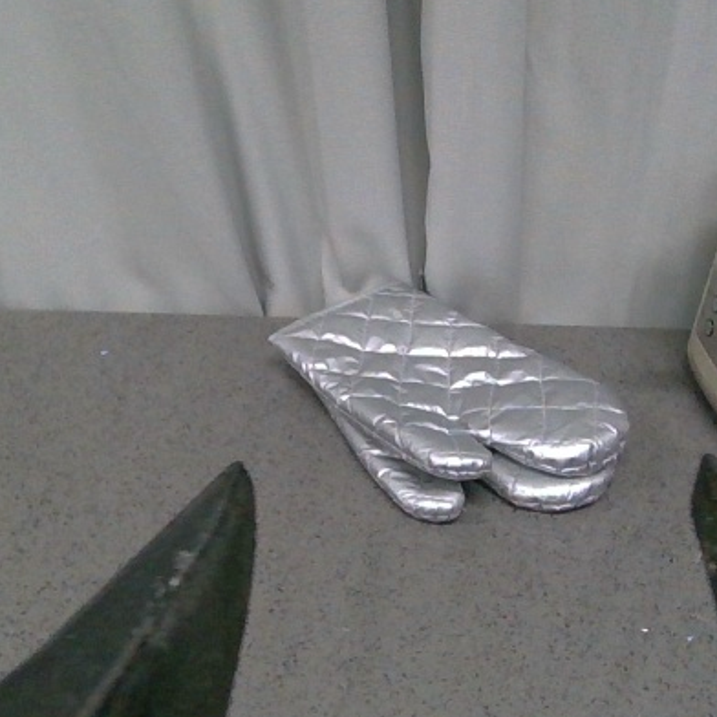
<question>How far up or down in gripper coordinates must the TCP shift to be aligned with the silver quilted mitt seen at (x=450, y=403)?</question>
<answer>down by 9.5in</answer>
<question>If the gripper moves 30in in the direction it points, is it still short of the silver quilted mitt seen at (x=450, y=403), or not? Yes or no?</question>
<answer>no</answer>
